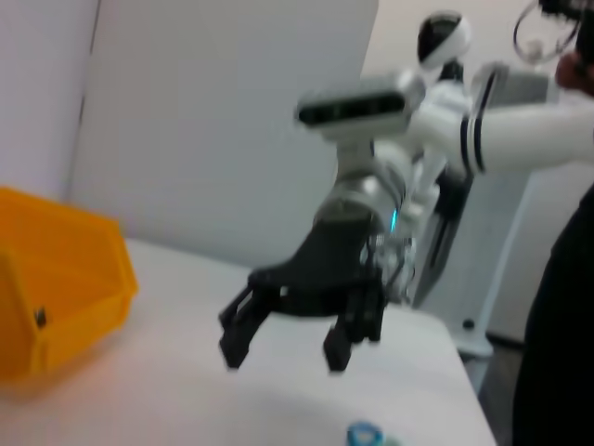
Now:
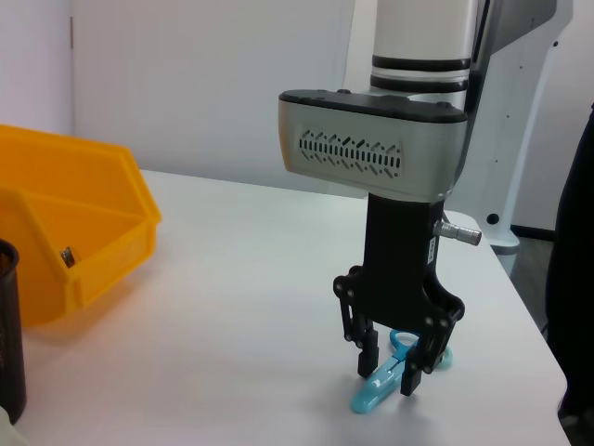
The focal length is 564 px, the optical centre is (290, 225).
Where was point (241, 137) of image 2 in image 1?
[228, 218]
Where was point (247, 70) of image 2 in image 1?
[241, 158]
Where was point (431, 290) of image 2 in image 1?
moved
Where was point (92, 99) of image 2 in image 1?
[91, 168]
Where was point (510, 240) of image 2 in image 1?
[485, 347]
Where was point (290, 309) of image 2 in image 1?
[249, 393]
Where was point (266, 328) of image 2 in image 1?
[223, 410]
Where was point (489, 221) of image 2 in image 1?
[465, 326]
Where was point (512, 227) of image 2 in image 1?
[487, 335]
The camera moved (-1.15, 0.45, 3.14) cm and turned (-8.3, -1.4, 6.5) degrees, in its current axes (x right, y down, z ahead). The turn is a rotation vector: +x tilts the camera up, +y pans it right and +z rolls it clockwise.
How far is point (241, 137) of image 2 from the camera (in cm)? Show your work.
In image 1: (228, 218)
Lens distortion: small
With the camera's turn undone = (228, 218) rotated by (8.3, 1.4, -6.5) degrees = (236, 142)
Disparity in x = 236 - 241 = -5 px, too small to triangulate
Estimated depth ≈ 86.6 cm
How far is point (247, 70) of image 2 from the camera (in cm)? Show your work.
In image 1: (241, 158)
Lens distortion: small
With the camera's turn undone = (241, 158) rotated by (8.3, 1.4, -6.5) degrees = (242, 79)
Disparity in y = 79 - 70 = 9 px, too small to triangulate
Estimated depth ≈ 82.7 cm
